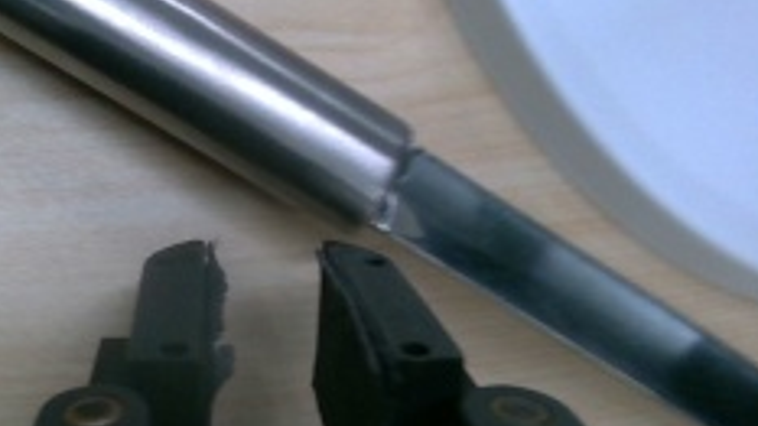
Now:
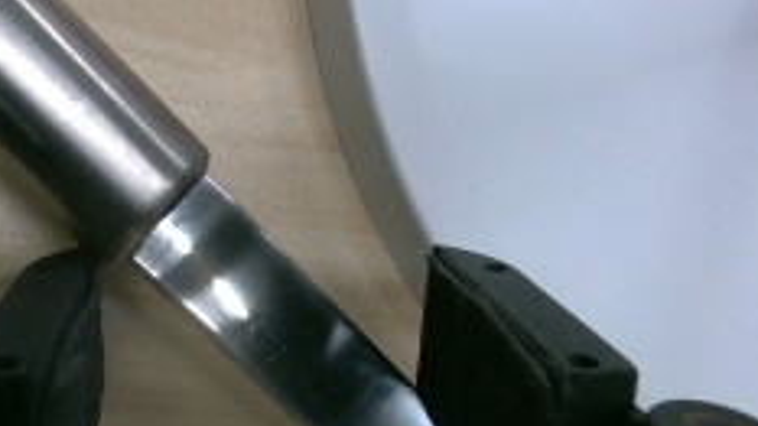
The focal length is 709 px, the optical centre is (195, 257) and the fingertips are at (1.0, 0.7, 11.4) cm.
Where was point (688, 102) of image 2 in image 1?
out of view
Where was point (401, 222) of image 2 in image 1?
[572, 142]
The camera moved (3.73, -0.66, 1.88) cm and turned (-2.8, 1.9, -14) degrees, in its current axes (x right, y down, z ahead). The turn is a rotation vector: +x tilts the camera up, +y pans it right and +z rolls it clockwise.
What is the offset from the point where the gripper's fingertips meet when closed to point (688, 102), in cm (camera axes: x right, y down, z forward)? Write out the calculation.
Same point in image 1: out of view, so can't triangulate
Depth by eye ≈ 13.5 cm
Right of the camera = (x - centre x) * depth / focal length = (688 - 195) * 13.5 / 709 = 9.4 cm
Down from the camera = (y - centre y) * depth / focal length = (102 - 257) * 13.5 / 709 = -3.0 cm
From the fingertips = (right, down, depth) - fingertips = (9.4, -3.0, 13.5) - (1.0, 0.7, 11.4) = (8.4, -3.7, 2.1) cm
Would the fingertips close on that exact spot? no
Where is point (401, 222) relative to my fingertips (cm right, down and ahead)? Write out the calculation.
Same point in image 1: (572, 142)
Lens distortion: small
With the camera's turn undone = (572, 142) rotated by (2.8, -1.9, 14) degrees = (565, 200)
Parallax in x = 565 - 401 = 164 px
Pixels from centre = 565 - 195 = 370 px
Depth = (focal length * move right - pixels from centre * move ahead) / parallax = (709 * 3.73 - 370 * 1.88) / 164 = (2644.57 - 695.6) / 164 = 1948.97 / 164 = 11.9 cm
Right of the camera = (x - centre x) * depth / focal length = (401 - 195) * 11.9 / 709 = 3.5 cm
Down from the camera = (y - centre y) * depth / focal length = (222 - 257) * 11.9 / 709 = -0.6 cm
From the fingertips = (right, down, depth) - fingertips = (3.5, -0.6, 11.9) - (1.0, 0.7, 11.4) = (2.5, -1.3, 0.5) cm
Would the fingertips close on that exact spot? maybe
